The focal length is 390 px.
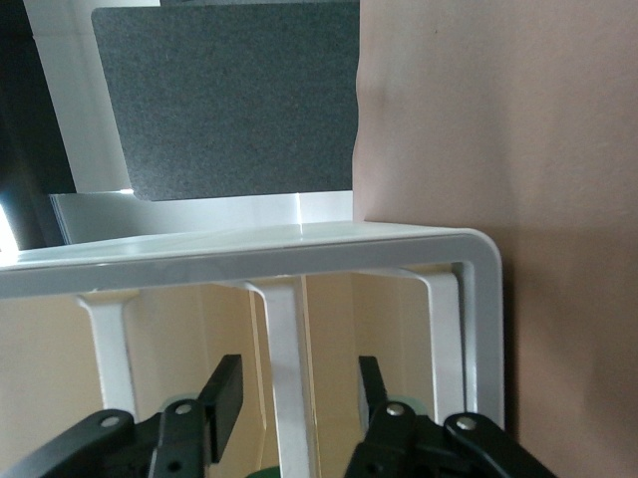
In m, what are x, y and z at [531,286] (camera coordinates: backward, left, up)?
(-0.141, -0.077, -0.016)

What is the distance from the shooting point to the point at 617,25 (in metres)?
0.098

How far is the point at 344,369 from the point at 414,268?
36.7 cm

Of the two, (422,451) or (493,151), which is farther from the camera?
(493,151)

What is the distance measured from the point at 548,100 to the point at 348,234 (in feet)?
0.273

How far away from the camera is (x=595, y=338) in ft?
0.363

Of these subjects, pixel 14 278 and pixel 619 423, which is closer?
pixel 619 423

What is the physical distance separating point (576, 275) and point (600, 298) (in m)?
0.011

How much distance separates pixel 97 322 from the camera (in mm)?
147

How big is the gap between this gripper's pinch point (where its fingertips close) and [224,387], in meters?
0.040

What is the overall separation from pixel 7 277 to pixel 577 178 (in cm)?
19.7

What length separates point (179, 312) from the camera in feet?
0.698

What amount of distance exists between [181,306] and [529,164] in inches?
7.26

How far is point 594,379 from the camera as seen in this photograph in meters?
0.112

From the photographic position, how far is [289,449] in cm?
15.3

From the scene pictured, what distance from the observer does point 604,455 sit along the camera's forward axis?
11.0 centimetres

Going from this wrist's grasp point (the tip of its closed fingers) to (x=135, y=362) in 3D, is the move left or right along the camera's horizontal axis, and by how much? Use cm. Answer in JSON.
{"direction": "left", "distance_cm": 6.5}

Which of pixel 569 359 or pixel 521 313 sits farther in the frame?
pixel 521 313

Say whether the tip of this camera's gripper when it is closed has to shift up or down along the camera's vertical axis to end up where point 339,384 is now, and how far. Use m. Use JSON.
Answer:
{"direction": "down", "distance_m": 0.118}

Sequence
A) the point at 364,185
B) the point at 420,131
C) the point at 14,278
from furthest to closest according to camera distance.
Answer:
1. the point at 364,185
2. the point at 420,131
3. the point at 14,278

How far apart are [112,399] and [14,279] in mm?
58

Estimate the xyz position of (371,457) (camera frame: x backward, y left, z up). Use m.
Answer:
(-0.088, -0.011, -0.049)

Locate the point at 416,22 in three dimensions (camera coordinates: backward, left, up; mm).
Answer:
(-250, -61, 144)

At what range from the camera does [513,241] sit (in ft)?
0.496

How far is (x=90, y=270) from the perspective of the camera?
0.141m

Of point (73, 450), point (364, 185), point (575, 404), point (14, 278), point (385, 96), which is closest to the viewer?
point (73, 450)

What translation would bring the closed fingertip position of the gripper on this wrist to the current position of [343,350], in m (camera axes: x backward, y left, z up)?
(-0.327, -0.037, -0.074)
